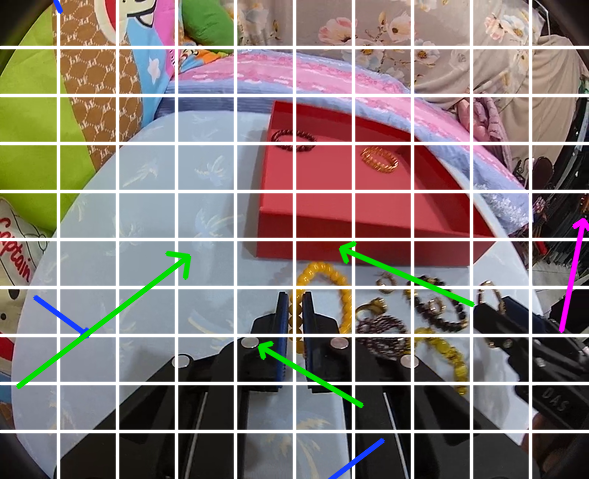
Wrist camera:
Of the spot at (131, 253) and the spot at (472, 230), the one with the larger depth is the spot at (472, 230).
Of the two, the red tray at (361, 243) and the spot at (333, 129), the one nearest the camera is the red tray at (361, 243).
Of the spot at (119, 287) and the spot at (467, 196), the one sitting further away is the spot at (467, 196).
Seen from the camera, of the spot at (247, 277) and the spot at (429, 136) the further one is the spot at (429, 136).
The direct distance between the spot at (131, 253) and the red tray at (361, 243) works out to 177 mm.
